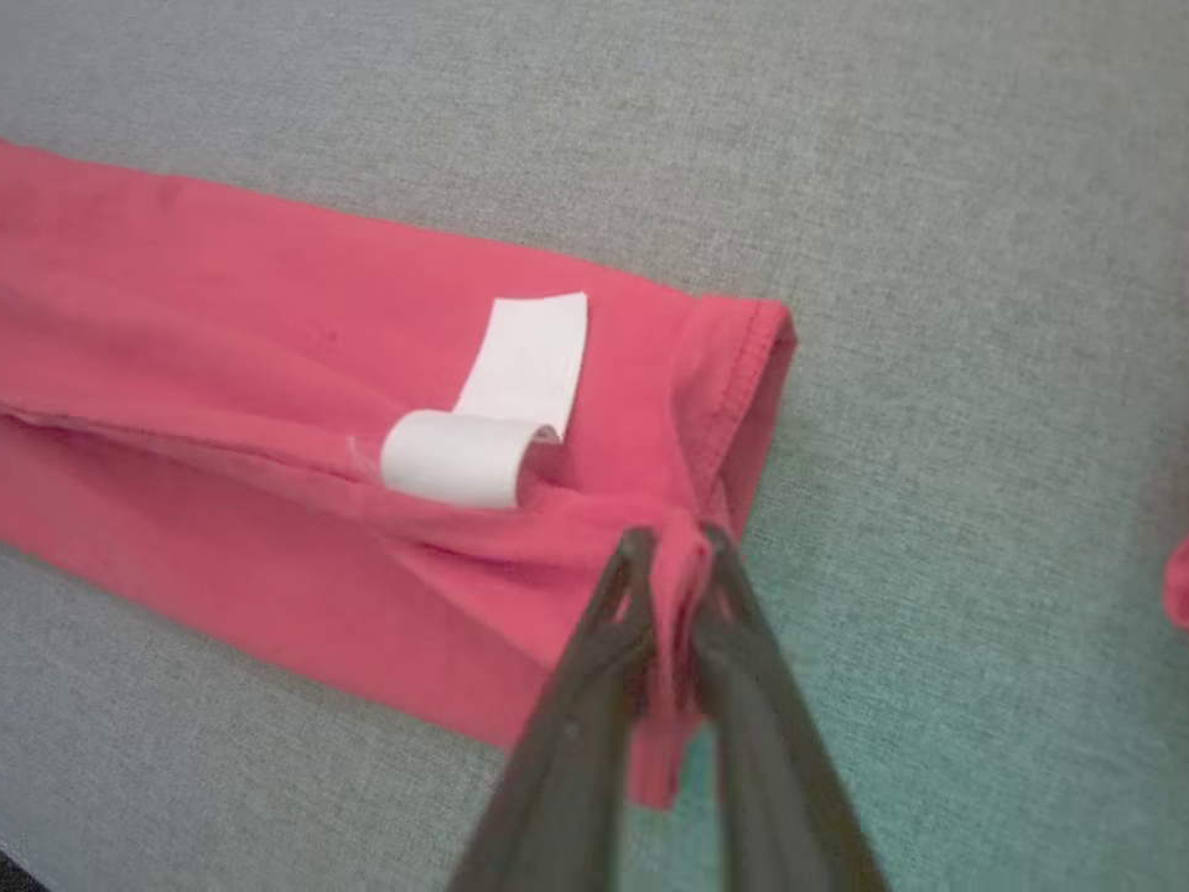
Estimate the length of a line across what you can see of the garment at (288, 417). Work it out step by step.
Real span ≈ 12.5 cm
Opposite edges: (237, 646), (334, 213)
Span in the image = sqrt((334 - 237)^2 + (646 - 213)^2) = 444 px
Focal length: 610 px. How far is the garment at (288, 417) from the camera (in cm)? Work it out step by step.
Distance from the camera = focal length * real span / span in the image = 610 * 12.5 / 444 = 17.2 cm
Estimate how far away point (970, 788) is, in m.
0.129
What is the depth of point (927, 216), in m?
0.160
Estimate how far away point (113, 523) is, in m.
0.171
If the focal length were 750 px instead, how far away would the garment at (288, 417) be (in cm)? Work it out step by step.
Distance from the camera = focal length * real span / span in the image = 750 * 12.5 / 444 = 21.1 cm
